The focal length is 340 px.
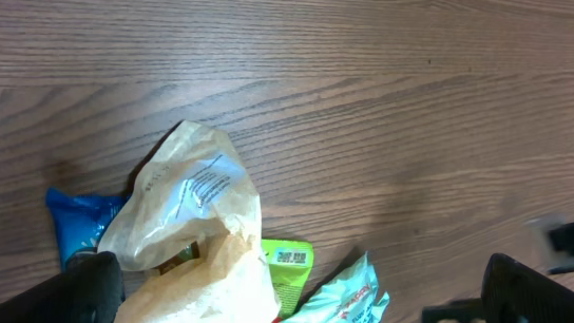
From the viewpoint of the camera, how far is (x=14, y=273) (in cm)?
26.6

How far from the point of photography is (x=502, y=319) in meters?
0.083

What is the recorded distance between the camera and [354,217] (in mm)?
375

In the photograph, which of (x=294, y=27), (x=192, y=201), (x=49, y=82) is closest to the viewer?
(x=192, y=201)

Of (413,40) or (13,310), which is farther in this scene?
(413,40)

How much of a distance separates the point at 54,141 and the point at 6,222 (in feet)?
0.221

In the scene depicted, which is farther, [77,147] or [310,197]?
[310,197]

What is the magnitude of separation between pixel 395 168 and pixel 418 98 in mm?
87

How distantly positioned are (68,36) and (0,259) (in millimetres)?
175

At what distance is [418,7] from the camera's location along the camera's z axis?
0.383 m

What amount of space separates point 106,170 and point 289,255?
0.180 meters

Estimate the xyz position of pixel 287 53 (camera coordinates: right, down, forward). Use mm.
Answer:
(1, -105, 330)

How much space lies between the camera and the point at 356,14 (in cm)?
35.4

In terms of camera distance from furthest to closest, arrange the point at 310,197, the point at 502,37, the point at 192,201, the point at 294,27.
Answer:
1. the point at 502,37
2. the point at 310,197
3. the point at 294,27
4. the point at 192,201

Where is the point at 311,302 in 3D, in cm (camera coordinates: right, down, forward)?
(2.6, 14.2, 35.0)

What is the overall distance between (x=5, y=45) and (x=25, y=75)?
0.023m

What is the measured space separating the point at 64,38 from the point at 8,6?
0.039 meters

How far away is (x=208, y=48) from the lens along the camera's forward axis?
30.3cm

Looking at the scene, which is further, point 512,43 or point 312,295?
point 512,43

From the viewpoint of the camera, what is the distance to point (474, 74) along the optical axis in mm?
423

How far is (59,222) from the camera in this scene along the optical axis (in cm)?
26.2

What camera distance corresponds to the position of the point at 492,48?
0.432 metres

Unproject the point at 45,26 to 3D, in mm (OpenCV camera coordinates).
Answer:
(-182, -102, 258)
